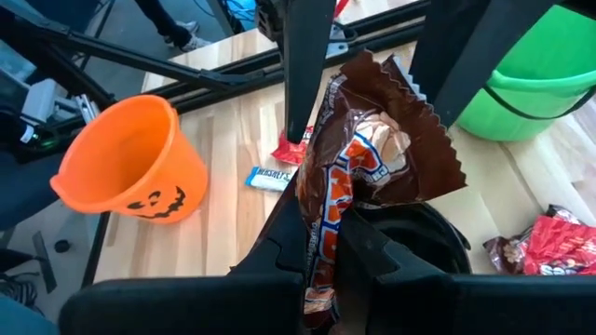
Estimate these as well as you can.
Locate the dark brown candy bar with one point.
[367, 163]
